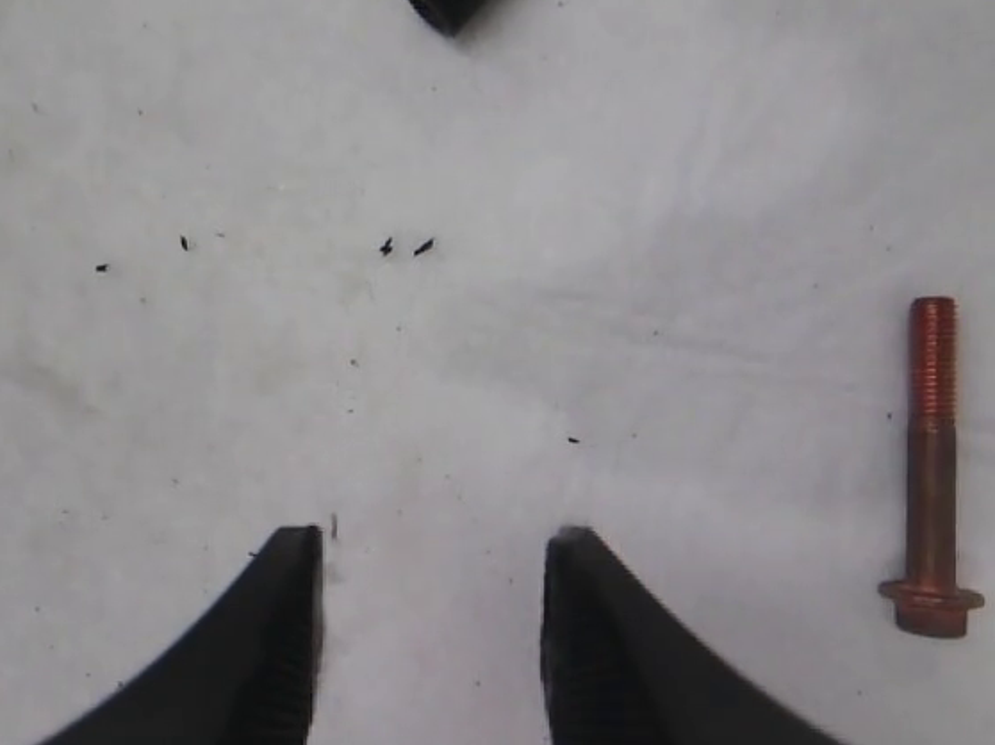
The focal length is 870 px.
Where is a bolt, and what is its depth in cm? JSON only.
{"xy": [928, 467], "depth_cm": 19.7}
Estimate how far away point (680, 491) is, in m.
0.208
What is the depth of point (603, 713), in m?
0.092
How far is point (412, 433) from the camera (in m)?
0.212
